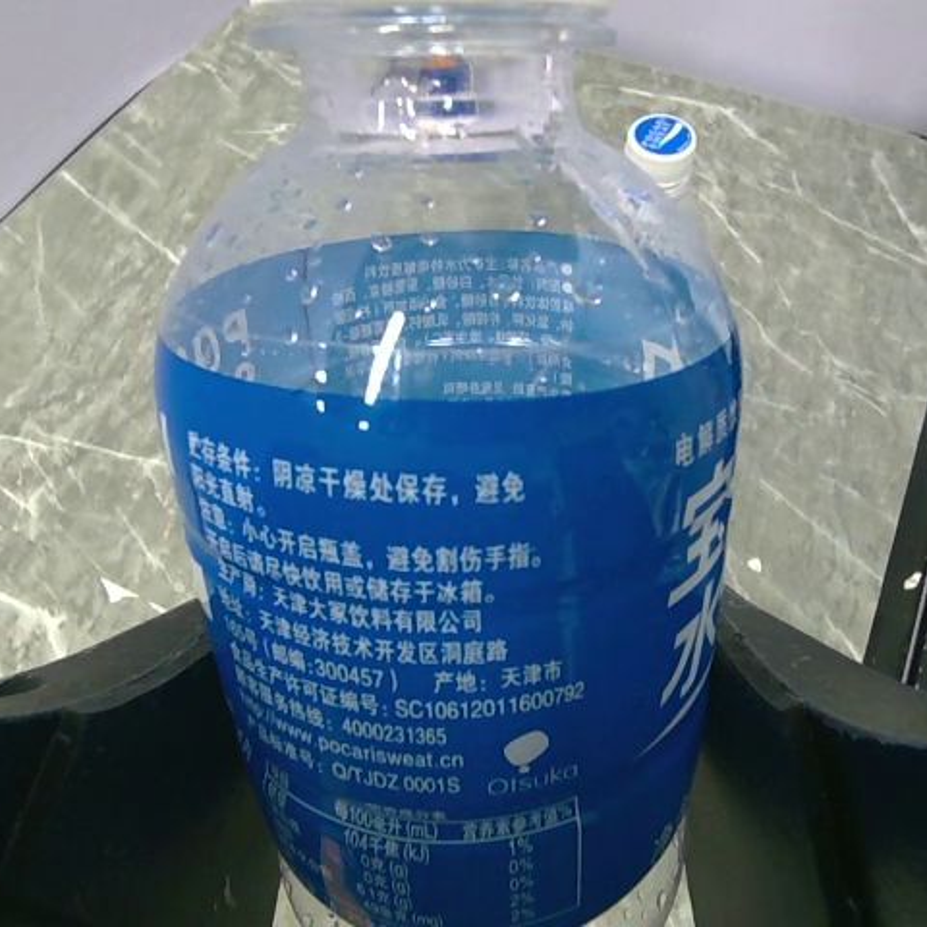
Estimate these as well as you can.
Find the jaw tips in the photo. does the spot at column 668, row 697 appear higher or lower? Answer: lower
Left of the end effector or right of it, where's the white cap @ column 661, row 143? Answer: right
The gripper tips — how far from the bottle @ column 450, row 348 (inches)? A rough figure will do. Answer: roughly 3 in
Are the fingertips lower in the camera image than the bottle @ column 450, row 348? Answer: yes
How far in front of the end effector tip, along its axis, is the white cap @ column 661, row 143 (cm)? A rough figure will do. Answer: roughly 23 cm
